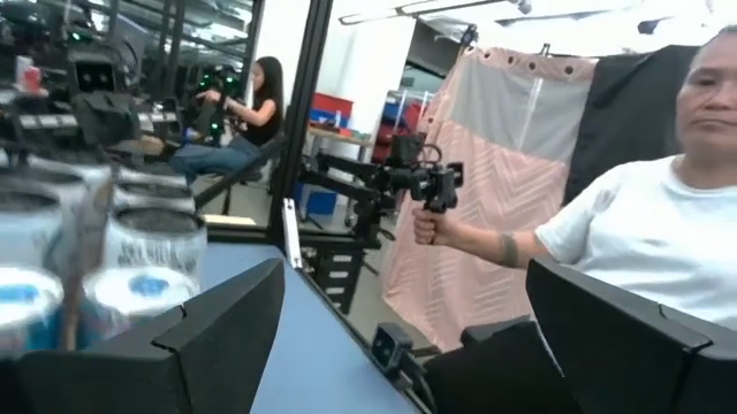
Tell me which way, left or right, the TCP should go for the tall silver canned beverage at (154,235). left
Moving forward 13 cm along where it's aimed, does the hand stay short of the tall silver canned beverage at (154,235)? no
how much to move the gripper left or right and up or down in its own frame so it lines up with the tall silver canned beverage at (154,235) left 13.3 cm, down 2.9 cm
